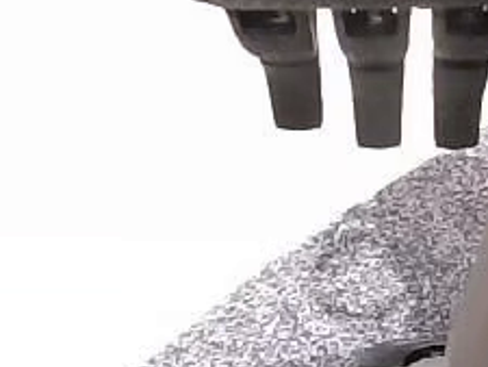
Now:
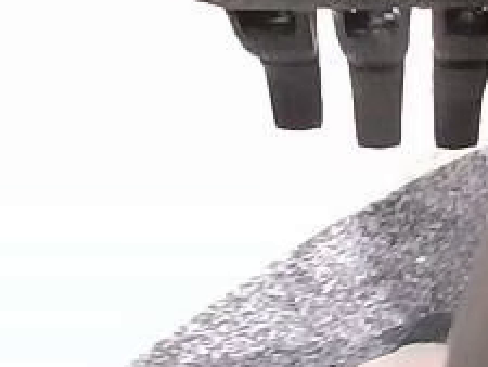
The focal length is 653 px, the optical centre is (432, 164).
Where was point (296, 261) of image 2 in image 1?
[235, 305]
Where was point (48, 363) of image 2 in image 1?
out of view
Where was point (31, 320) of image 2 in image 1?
out of view
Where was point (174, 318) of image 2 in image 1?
out of view
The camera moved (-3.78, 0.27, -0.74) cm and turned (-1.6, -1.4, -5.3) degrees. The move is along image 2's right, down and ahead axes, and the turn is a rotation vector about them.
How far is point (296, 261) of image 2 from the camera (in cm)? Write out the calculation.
Same point in image 1: (235, 305)
Lens distortion: small
With the camera's turn undone = (235, 305) rotated by (1.6, 1.4, 5.3) degrees = (242, 267)
Disparity in x = 242 - 296 = -54 px
Pixels from centre = 242 - 432 = -190 px
Depth = (focal length · move right - pixels from centre · move ahead) / disparity = (653 · (-3.78) - (-190) · (-0.74)) / (-54) = (-2468.34 - 140.6) / (-54) = -2608.94 / (-54) = 48.3 cm
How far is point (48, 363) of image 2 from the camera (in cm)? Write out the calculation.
Same point in image 1: out of view, so can't triangulate
Estimated depth ≈ 47.1 cm
